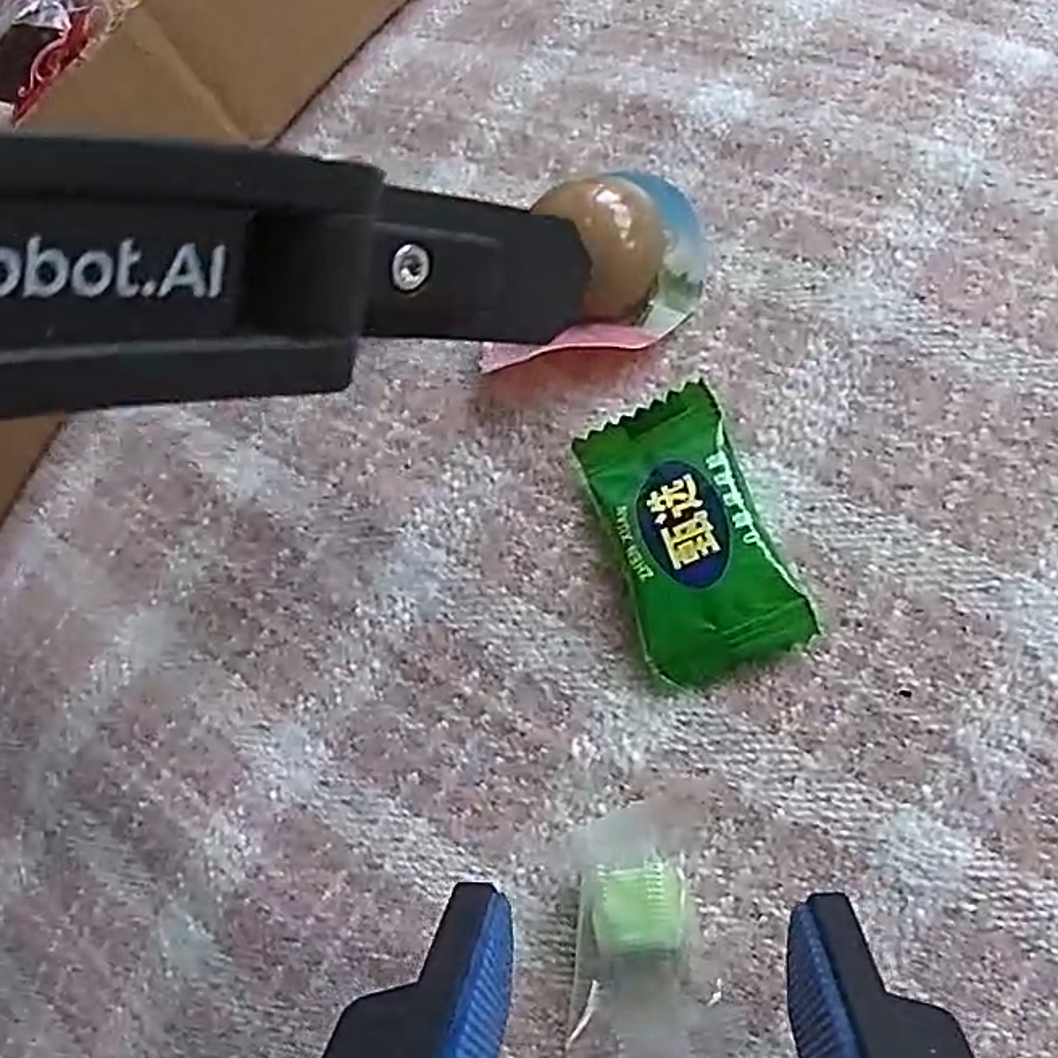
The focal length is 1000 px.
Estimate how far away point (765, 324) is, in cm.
16.3
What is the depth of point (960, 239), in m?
0.157
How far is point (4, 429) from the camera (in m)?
0.191
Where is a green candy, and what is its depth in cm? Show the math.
Position in the image: (716, 603)
Edge pixels: (625, 569), (755, 509)
Apparent size = sqrt((755 - 625)^2 + (569 - 509)^2) = 143 px
Real size ≈ 2.2 cm
Distance = focal length * real size / apparent size = 1000 * 2.2 / 143 = 15.4 cm
